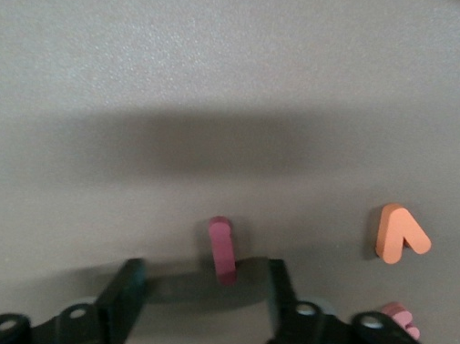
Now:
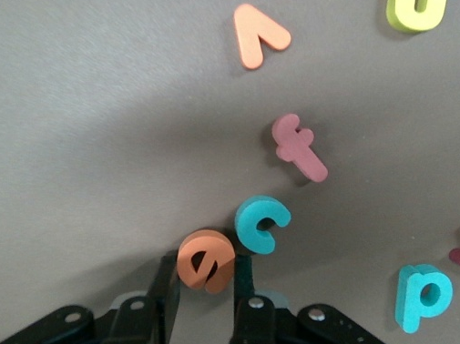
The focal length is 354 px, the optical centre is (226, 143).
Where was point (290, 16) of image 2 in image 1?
[431, 221]
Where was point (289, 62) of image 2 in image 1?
[416, 259]
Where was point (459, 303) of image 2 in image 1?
out of view
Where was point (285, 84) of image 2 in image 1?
[406, 277]
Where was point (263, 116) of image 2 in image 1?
[377, 299]
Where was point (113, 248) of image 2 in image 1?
out of view
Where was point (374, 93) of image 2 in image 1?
out of view
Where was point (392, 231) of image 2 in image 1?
out of view
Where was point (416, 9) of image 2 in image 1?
out of view
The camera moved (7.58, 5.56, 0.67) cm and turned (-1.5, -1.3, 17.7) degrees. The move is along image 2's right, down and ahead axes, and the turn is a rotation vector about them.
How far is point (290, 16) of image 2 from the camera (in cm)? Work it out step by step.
Match in image 1: (431, 221)
Lens distortion: small
With the camera's turn undone = (431, 221) rotated by (1.5, 1.3, -17.7) degrees = (454, 145)
Shift in x = 454 - 290 = 164 px
Pixels from centre = 454 - 226 = 228 px
Depth = (focal length * move right - pixels from centre * move ahead) / shift = (354 * 7.58 - 228 * 0.67) / 164 = (2683.32 - 152.76) / 164 = 2530.56 / 164 = 15.4 cm
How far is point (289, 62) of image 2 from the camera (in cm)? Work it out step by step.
Match in image 1: (416, 259)
Lens distortion: small
With the camera's turn undone = (416, 259) rotated by (1.5, 1.3, -17.7) degrees = (450, 186)
Shift in x = 450 - 289 = 161 px
Pixels from centre = 450 - 226 = 224 px
Depth = (focal length * move right - pixels from centre * move ahead) / shift = (354 * 7.58 - 224 * 0.67) / 161 = (2683.32 - 150.08) / 161 = 2533.24 / 161 = 15.7 cm
